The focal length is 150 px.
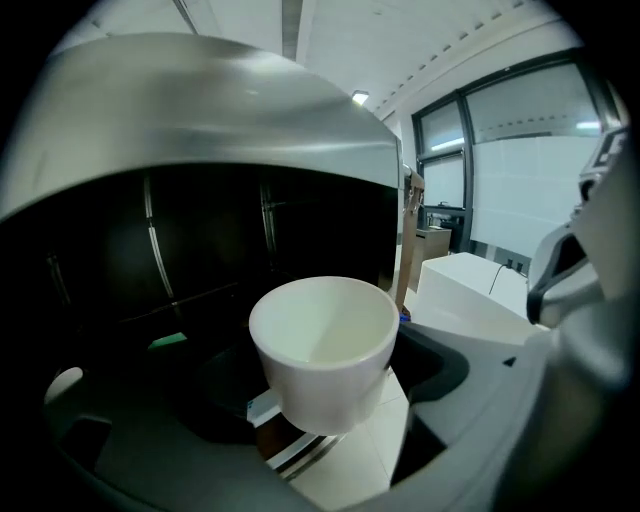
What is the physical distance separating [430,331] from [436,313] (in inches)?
50.13

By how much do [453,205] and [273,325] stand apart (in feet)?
8.85

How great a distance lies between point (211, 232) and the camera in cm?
39.0

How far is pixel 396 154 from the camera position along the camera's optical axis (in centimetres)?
16.8

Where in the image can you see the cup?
[326,346]

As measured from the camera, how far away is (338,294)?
10.8cm

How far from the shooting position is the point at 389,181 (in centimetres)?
16.8

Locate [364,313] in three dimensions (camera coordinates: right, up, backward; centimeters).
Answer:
(2.9, -4.0, -9.8)

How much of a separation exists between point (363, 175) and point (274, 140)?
3.58 inches

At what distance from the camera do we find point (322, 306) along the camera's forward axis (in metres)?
0.10

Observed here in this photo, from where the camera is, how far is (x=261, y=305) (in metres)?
0.09

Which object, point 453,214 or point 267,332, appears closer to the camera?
point 267,332

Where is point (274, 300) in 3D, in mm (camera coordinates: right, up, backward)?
(-32, -30, -95)

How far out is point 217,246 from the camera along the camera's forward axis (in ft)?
1.34

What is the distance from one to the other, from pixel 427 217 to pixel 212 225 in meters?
2.18

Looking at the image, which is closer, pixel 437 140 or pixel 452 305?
pixel 452 305

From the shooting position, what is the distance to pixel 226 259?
43.2cm

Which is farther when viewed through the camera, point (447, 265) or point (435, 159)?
point (435, 159)
